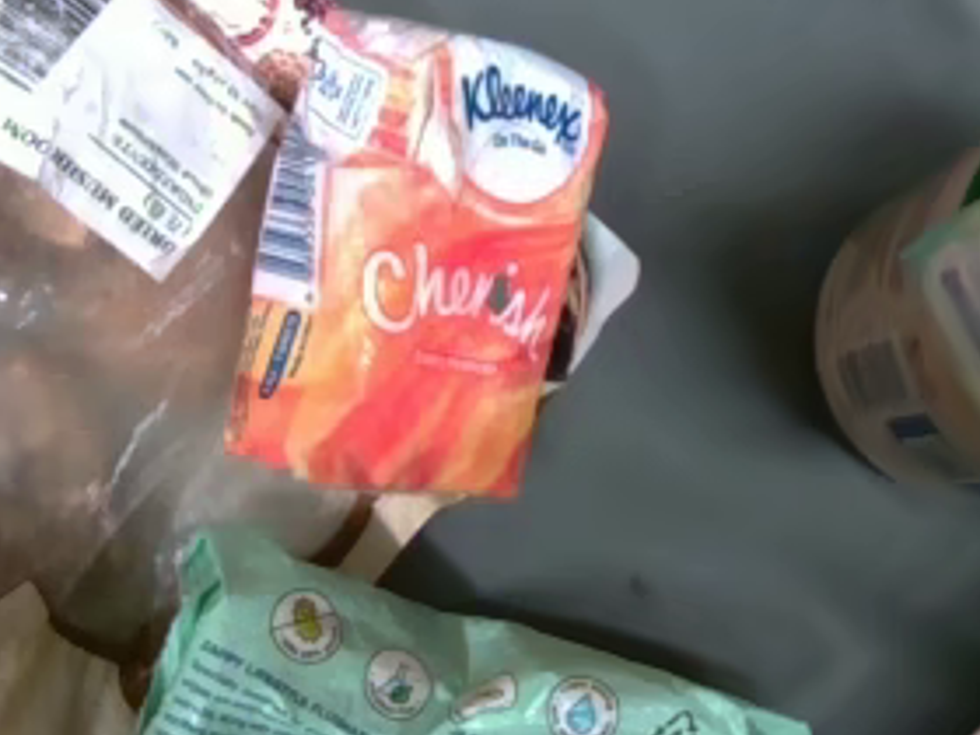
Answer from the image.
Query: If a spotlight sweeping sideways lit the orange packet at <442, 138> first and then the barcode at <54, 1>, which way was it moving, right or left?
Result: Left.
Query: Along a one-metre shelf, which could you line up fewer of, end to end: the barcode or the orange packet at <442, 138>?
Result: The orange packet.
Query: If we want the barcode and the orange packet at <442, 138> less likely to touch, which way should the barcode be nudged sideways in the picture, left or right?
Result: Left.
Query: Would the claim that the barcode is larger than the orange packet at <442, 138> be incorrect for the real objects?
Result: Yes.
